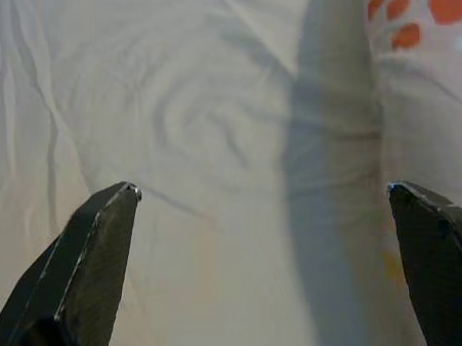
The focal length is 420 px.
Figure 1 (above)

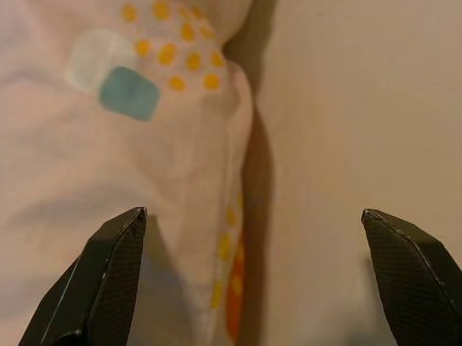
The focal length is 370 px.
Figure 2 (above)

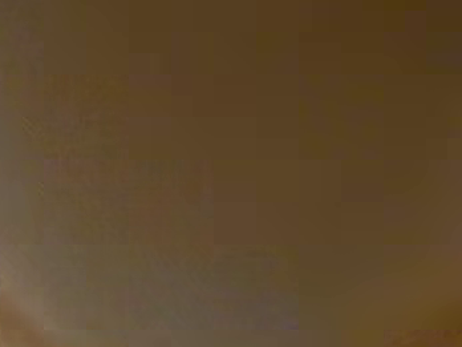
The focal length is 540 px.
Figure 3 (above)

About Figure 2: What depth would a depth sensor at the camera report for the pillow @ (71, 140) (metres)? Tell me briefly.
The depth at the pillow @ (71, 140) is 0.130 metres.

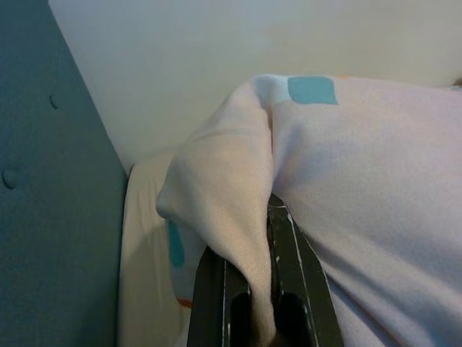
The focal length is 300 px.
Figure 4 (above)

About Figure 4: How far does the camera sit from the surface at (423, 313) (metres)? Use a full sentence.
From the lens, the surface at (423, 313) is about 0.069 metres away.

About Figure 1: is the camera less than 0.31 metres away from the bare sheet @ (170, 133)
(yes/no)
No.

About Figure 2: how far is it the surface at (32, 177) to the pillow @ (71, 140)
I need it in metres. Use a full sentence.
As the crow flies, the surface at (32, 177) to the pillow @ (71, 140) is 0.019 metres.

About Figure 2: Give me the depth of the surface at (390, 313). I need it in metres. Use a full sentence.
The photo places the surface at (390, 313) at a depth of 0.098 metres.

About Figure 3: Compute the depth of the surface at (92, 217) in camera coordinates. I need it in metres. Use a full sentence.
The camera sees the surface at (92, 217) at a depth of 0.090 metres.

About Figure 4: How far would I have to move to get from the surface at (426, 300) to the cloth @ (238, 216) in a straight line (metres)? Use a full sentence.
A straight line from the surface at (426, 300) to the cloth @ (238, 216) would be 0.049 metres long.

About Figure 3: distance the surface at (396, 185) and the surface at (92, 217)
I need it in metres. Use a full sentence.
In the real scene, the surface at (396, 185) and the surface at (92, 217) are separated by 0.056 metres, point to point.

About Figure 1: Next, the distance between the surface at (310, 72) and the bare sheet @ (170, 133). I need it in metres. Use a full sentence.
The vector from the surface at (310, 72) to the bare sheet @ (170, 133) has a length of 0.169 metres.

